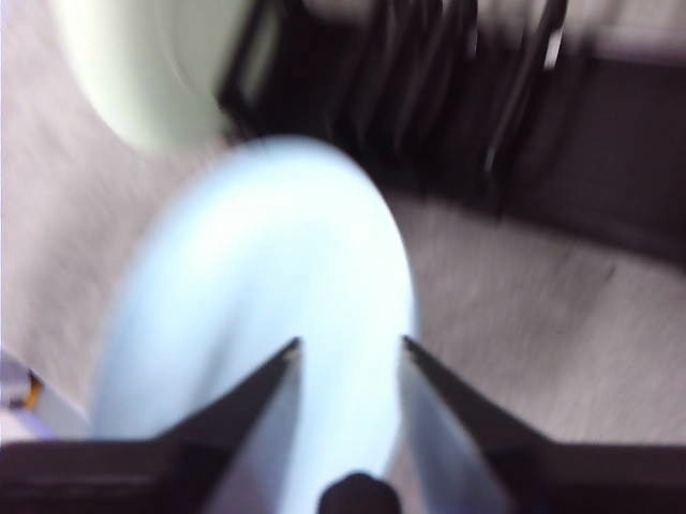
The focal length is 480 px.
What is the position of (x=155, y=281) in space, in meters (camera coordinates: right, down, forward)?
(-0.116, 0.015, 0.288)

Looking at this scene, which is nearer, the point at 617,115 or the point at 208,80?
the point at 617,115

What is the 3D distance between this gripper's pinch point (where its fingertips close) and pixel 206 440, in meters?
0.060

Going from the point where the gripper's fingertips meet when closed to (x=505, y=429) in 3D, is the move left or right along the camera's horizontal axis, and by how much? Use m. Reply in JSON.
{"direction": "right", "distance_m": 0.027}

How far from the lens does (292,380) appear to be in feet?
0.348

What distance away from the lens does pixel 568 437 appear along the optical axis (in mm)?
266

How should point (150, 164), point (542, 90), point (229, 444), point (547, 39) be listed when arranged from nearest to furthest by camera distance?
1. point (229, 444)
2. point (547, 39)
3. point (542, 90)
4. point (150, 164)

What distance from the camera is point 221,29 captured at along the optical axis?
31.4 cm

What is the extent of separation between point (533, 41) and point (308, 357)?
21.6 centimetres

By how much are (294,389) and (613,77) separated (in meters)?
0.277

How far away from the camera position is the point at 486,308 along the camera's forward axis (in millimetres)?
299

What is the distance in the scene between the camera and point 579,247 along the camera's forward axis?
0.283 m

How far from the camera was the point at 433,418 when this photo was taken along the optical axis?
0.300 feet

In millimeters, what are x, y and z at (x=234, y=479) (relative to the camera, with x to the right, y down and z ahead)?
(-17, 32, 70)

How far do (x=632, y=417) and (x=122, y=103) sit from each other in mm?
327

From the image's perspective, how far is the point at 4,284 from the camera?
20.98 inches

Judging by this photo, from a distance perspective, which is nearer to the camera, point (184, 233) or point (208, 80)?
point (184, 233)

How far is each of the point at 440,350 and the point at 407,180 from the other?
0.110m

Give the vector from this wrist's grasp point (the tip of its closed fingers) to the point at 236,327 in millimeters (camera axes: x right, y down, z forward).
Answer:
(-69, 17, 155)

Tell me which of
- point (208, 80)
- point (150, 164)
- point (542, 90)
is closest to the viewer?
point (542, 90)

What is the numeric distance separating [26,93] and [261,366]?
654 mm

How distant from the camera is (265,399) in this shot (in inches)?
3.67

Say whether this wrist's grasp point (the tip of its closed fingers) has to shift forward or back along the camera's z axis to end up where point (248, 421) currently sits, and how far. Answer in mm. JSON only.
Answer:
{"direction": "back", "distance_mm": 48}

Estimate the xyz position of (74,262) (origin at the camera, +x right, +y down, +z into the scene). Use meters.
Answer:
(-0.277, 0.007, 0.486)

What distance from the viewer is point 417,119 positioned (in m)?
0.285

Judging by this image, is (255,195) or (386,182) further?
(386,182)

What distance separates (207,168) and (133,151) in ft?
0.340
